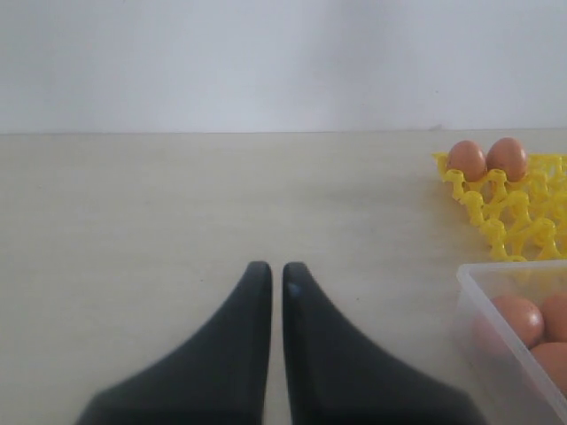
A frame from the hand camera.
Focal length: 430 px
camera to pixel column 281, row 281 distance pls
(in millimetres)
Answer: The camera is 105 mm from pixel column 281, row 281.
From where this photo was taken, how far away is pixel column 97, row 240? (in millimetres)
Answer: The depth is 445 mm.
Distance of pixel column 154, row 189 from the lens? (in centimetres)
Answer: It's about 53.1 cm away.
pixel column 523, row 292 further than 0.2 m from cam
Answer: yep
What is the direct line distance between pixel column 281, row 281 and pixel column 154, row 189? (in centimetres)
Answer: Roughly 45.4 cm in a straight line.
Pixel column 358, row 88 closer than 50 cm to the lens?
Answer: nope
